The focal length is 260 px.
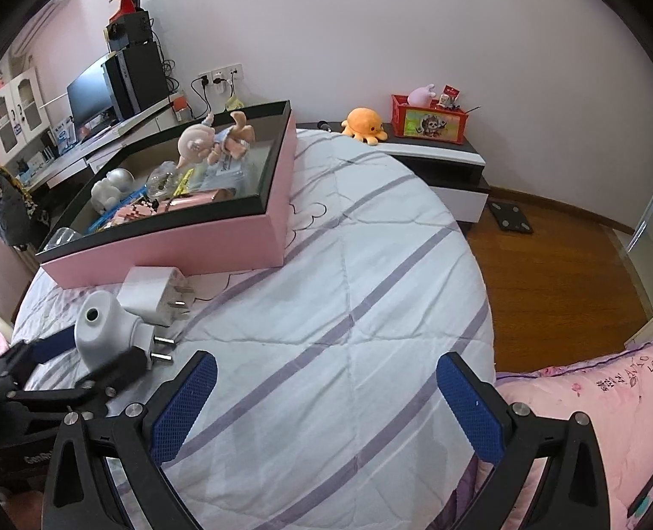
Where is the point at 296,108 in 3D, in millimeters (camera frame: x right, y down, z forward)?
(-152, -803, 1168)

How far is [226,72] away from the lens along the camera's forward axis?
3.282 feet

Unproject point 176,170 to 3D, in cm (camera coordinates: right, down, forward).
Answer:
(-17.2, -11.1, 25.4)

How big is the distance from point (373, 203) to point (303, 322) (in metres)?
0.120

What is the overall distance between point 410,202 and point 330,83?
118.4 cm

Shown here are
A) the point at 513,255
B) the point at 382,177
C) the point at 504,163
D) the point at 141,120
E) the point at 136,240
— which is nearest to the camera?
the point at 136,240

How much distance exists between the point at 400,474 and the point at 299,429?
5.5 cm

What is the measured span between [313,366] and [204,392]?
0.059 m

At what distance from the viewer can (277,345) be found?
0.140 m

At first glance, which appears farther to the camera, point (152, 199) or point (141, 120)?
point (141, 120)

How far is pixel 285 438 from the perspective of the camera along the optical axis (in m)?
0.106

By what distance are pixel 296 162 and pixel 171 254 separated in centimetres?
17.0

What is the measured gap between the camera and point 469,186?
99.1 cm

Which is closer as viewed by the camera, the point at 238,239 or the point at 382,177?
the point at 238,239

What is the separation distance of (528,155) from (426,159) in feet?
2.853

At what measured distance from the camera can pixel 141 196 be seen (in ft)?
0.769

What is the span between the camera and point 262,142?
32.5 centimetres

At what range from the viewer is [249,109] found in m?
0.294

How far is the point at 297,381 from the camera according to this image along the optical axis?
126mm

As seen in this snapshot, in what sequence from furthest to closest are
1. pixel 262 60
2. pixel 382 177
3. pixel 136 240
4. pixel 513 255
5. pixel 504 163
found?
pixel 504 163 > pixel 513 255 > pixel 262 60 > pixel 382 177 > pixel 136 240

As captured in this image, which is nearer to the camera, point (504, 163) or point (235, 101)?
point (235, 101)

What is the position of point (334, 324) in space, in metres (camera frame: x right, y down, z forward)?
(0.004, 0.034, 0.147)

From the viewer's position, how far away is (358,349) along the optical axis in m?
0.135
